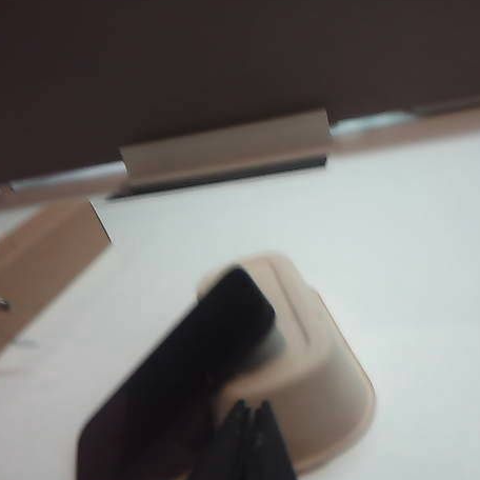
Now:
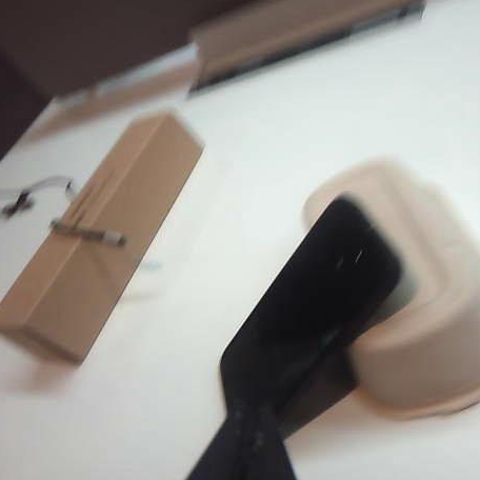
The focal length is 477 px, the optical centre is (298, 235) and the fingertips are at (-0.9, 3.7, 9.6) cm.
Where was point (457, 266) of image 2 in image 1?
[320, 332]
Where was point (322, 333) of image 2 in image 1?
[192, 383]
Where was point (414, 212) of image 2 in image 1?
[293, 291]
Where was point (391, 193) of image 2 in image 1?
[276, 278]
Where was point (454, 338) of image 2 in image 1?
[309, 392]
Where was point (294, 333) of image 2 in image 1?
[164, 388]
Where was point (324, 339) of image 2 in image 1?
[193, 387]
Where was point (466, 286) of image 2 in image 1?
[326, 344]
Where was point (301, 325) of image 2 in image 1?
[173, 381]
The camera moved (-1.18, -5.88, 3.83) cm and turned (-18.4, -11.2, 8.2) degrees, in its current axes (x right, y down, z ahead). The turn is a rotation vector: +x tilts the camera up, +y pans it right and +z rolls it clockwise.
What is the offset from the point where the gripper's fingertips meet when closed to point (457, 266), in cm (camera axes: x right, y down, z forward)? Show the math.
In image 1: (320, 332)
Lens distortion: small
With the camera's turn undone = (320, 332) rotated by (18.4, 11.2, -8.2) degrees = (418, 167)
Parallax in y = 167 - 266 = -99 px
Pixels from centre = 167 - 235 = -68 px
Depth = (focal length * move down - pixels from centre * move ahead) / parallax = (477 * (-5.88) - (-68) * 3.83) / (-99) = (-2804.76 - (-260.44)) / (-99) = -2544.32 / (-99) = 25.7 cm
Right of the camera = (x - centre x) * depth / focal length = (457 - 298) * 25.7 / 477 = 8.6 cm
Down from the camera = (y - centre y) * depth / focal length = (266 - 235) * 25.7 / 477 = 1.7 cm
From the fingertips = (right, down, depth) - fingertips = (8.6, 1.7, 25.7) - (-0.9, 3.7, 9.6) = (9.5, -2.0, 16.1) cm
Between the fingers? no
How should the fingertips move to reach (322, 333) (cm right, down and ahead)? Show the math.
In image 1: (192, 383)
Lens distortion: small
With the camera's turn undone = (192, 383) rotated by (18.4, 11.2, -8.2) degrees = (300, 230)
Parallax in y = 230 - 333 = -103 px
Pixels from centre = 230 - 235 = -5 px
Depth = (focal length * move down - pixels from centre * move ahead) / parallax = (477 * (-5.88) - (-5) * 3.83) / (-103) = (-2804.76 - (-19.15)) / (-103) = -2785.61 / (-103) = 27.0 cm
Right of the camera = (x - centre x) * depth / focal length = (322 - 298) * 27.0 / 477 = 1.4 cm
Down from the camera = (y - centre y) * depth / focal length = (333 - 235) * 27.0 / 477 = 5.5 cm
From the fingertips = (right, down, depth) - fingertips = (1.4, 5.5, 27.0) - (-0.9, 3.7, 9.6) = (2.3, 1.8, 17.4) cm
Between the fingers? no
